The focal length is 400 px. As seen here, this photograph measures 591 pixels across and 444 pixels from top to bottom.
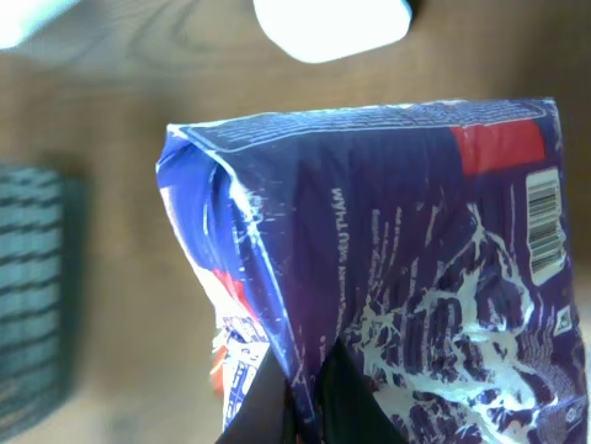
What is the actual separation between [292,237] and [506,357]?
9.4 centimetres

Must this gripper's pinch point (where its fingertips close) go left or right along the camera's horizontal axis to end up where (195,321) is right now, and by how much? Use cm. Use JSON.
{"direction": "left", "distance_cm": 10.1}

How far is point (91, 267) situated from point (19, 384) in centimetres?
16.5

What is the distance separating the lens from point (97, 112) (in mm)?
535

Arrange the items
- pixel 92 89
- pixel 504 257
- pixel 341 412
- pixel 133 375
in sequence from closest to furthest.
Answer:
pixel 341 412 < pixel 504 257 < pixel 133 375 < pixel 92 89

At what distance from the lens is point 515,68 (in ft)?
0.699

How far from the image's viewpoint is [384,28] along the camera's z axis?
260mm

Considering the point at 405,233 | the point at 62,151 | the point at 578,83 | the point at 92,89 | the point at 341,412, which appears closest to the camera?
the point at 341,412

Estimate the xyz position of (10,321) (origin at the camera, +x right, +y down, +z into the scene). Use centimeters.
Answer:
(-34.4, 12.0, 48.0)

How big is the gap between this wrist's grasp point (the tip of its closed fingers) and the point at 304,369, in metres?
0.022

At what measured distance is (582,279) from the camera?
0.640 ft

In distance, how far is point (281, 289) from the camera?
0.247ft

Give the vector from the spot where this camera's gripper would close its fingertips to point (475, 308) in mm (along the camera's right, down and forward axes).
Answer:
(55, -8, 28)

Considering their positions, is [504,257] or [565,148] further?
[565,148]

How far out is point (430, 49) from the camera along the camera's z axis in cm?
24.3

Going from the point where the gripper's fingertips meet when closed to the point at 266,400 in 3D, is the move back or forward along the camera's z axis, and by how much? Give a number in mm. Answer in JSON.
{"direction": "back", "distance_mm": 31}

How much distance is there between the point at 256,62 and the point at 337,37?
85 millimetres

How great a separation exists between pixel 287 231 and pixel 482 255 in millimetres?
75

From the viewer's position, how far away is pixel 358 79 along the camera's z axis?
0.276 meters

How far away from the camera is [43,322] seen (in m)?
0.514

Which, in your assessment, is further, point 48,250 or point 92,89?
point 92,89

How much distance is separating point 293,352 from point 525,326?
0.311 feet

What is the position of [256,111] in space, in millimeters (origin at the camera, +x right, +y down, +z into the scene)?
(-33, -94, 340)

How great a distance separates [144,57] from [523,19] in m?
0.393

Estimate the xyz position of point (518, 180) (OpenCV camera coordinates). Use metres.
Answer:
(0.071, -0.013, 0.126)

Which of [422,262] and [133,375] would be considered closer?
[422,262]

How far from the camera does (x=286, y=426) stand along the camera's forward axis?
63 millimetres
